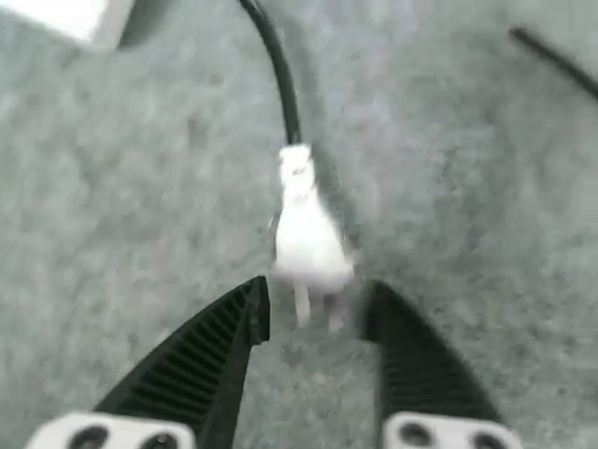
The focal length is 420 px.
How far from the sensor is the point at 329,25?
0.411 feet

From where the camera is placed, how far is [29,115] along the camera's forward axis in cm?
11.8

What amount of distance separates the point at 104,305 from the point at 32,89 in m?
0.065

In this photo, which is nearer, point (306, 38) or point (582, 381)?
point (306, 38)

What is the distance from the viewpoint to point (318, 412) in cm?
14.9

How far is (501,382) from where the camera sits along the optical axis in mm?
157

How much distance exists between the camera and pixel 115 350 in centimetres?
13.4

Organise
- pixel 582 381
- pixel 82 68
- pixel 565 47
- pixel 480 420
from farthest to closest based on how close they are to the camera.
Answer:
pixel 582 381
pixel 565 47
pixel 82 68
pixel 480 420

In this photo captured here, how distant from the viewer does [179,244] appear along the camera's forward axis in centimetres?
13.0

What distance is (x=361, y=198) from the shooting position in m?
0.136

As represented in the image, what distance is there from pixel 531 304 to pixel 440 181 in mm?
58

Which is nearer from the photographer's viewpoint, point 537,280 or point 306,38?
point 306,38

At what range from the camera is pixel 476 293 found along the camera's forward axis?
14.8 centimetres

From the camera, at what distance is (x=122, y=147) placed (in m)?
0.123

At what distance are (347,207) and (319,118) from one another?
1.15 inches

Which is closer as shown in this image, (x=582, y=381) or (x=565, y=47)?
(x=565, y=47)

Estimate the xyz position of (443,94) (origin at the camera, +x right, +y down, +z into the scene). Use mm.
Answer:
(43, -41, 134)

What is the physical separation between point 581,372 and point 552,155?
0.085 meters

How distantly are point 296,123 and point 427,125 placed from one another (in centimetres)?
4.3

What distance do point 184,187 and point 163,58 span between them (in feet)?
0.121

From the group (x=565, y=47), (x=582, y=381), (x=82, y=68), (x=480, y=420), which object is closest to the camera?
(x=480, y=420)

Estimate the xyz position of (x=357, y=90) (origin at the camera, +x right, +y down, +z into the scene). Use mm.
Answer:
(15, -41, 130)

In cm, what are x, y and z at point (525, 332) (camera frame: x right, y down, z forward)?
(7.9, 3.9, 15.4)
